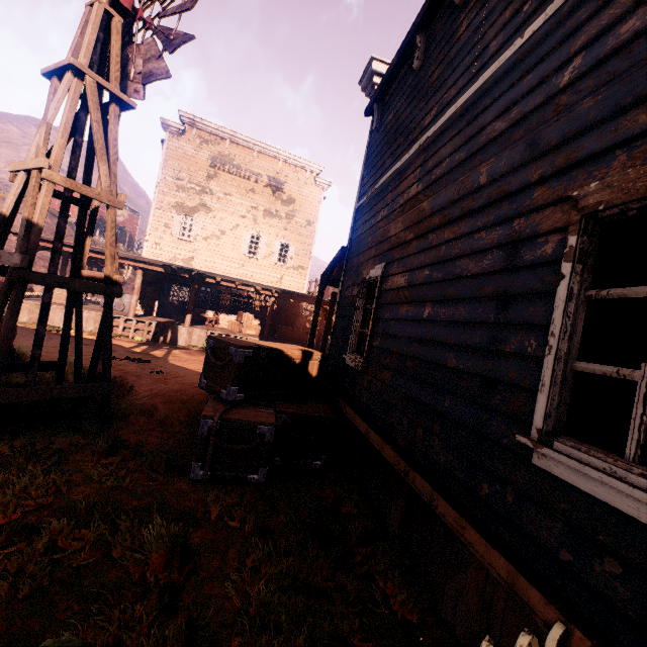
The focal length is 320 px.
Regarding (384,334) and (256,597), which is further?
(384,334)

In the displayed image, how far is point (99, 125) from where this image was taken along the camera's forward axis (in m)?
5.04

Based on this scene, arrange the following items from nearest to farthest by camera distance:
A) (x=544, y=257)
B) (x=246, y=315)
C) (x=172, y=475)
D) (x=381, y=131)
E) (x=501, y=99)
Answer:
(x=544, y=257), (x=501, y=99), (x=172, y=475), (x=381, y=131), (x=246, y=315)

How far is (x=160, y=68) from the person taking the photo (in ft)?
18.1

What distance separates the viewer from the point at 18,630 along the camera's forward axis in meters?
2.19

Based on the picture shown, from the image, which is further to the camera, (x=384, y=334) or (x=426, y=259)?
(x=384, y=334)

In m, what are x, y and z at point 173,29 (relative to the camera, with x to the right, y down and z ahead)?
(-2.54, -4.97, 5.47)

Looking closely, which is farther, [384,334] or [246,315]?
[246,315]

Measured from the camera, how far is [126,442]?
15.3ft

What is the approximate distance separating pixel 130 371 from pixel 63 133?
20.3 ft

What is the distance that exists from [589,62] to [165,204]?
20.6 meters

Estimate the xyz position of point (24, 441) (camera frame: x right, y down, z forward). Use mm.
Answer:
(-4026, 1587, 4359)

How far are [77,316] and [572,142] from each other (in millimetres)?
7374

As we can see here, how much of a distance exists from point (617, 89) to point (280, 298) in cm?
2037

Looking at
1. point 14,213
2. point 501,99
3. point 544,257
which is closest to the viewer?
point 544,257

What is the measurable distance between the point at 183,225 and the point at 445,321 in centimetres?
1955

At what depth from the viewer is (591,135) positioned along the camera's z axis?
2.04m

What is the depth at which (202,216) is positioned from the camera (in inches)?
771

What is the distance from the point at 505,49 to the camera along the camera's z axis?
10.0 ft

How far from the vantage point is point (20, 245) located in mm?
4371

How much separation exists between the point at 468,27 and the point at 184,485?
6567mm

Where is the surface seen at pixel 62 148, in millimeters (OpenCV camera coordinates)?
(-3802, -2552, 4707)

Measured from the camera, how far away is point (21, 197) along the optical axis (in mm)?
5043
